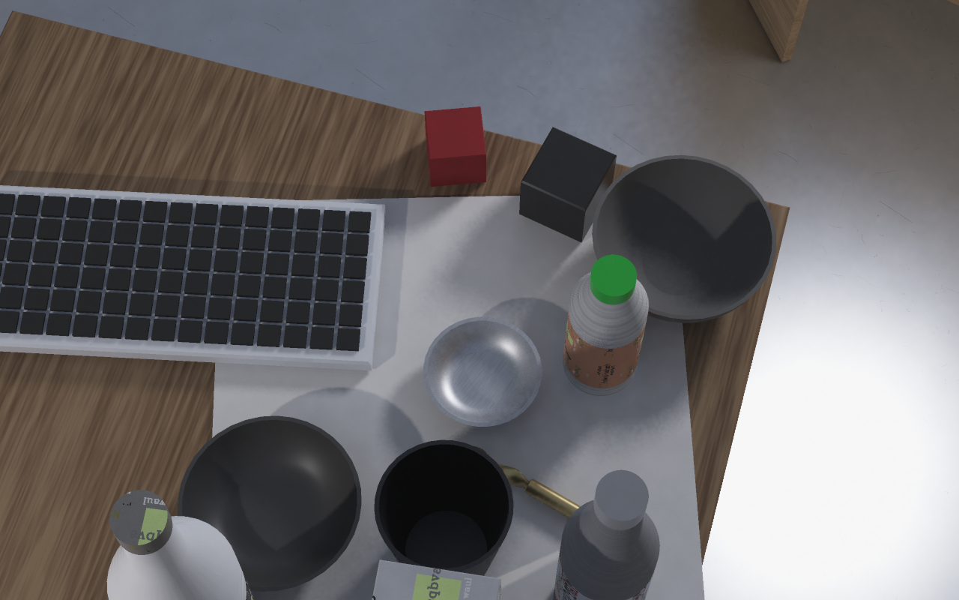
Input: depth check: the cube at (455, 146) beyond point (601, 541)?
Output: yes
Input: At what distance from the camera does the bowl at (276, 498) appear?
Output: 4.0ft
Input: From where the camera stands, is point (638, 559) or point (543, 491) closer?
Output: point (638, 559)
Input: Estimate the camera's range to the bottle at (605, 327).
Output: 3.8ft
